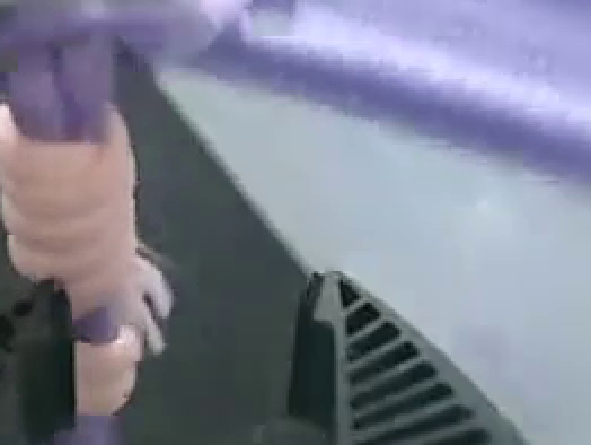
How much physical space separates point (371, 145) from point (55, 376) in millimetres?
350

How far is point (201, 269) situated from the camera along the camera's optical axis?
1.170 ft

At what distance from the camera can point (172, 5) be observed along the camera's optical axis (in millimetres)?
106

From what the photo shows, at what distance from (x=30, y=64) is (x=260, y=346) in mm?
231

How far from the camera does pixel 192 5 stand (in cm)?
10.6

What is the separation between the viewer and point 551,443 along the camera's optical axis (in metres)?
0.318

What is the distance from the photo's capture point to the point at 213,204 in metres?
0.394

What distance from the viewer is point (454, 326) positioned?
14.12 inches

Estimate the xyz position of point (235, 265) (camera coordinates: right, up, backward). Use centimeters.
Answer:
(-2.1, -1.5, -36.3)

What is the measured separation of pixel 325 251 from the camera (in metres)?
0.382

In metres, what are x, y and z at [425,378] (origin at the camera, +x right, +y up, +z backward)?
(0.013, -0.016, -0.110)

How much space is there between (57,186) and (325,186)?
312mm

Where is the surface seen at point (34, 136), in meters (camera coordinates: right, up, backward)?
(-0.029, 0.009, -0.111)

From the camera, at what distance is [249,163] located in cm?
42.9

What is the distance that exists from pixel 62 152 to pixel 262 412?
0.202m

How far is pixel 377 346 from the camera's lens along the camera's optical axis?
116mm
